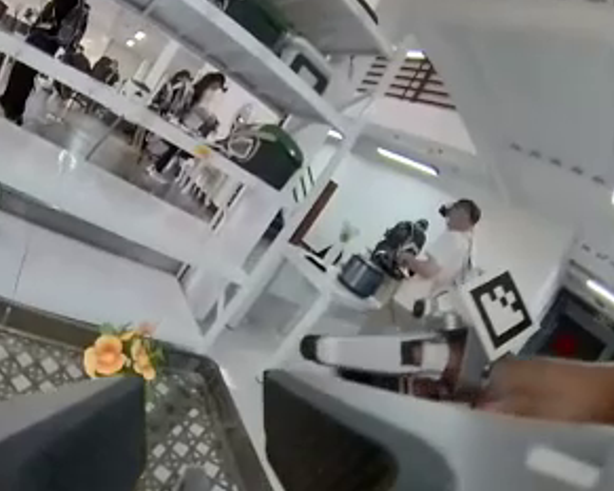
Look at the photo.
- I need to know: is the surface at (201, 228) over 4 ft from the camera? Answer yes or no.
- yes
- Is the separation between the surface at (108, 199) and the camera under 6 ft? Answer yes or no.
- yes
- How far is the surface at (72, 97) from me, looking through this camera, in feet?
- It's roughly 13.6 ft from the lens.
- Camera distance of the surface at (408, 7), in feet?
- I'd say 6.1 ft.
- Give the depth of the surface at (220, 411) relative to the camera. Answer in feet.
- 1.9 ft from the camera.
- How far off is the surface at (376, 161) from whoever took this picture, in feet?
- 18.8 ft or so.
- How far do you reckon the surface at (108, 199) is from the surface at (34, 159), in feet?
- About 1.2 ft, straight-line.
- Is the gap between the camera and the surface at (34, 159) smaller than 2 ft? Answer yes or no.
- no
